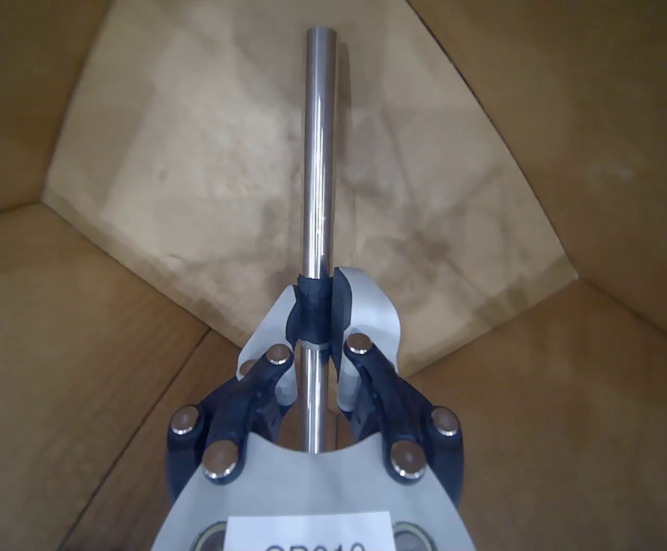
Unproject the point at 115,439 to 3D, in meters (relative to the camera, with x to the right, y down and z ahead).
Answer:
(-0.108, 0.085, 0.124)

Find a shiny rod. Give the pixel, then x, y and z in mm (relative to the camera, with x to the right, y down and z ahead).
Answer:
[320, 156], at (-3, -47, 102)

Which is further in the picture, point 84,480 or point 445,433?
point 84,480

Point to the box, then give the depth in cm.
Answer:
(105, 392), 13.4 cm

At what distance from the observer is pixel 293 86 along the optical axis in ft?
0.395

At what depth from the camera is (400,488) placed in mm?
55

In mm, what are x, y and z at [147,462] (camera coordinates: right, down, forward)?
(-93, 98, 127)

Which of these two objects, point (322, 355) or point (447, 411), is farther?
point (322, 355)

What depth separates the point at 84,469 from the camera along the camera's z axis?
0.354ft

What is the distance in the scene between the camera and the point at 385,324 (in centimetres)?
9.4

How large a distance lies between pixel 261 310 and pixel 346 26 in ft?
0.566

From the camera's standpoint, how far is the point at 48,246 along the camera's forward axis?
6.27 inches

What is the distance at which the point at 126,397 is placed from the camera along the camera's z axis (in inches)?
5.49

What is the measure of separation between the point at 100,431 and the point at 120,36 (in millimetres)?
203

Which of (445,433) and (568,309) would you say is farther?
(568,309)

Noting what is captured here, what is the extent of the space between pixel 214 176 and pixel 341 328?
0.114 meters

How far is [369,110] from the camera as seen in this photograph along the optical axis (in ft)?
0.403

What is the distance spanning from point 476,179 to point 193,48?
160 millimetres

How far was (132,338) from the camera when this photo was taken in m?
0.163
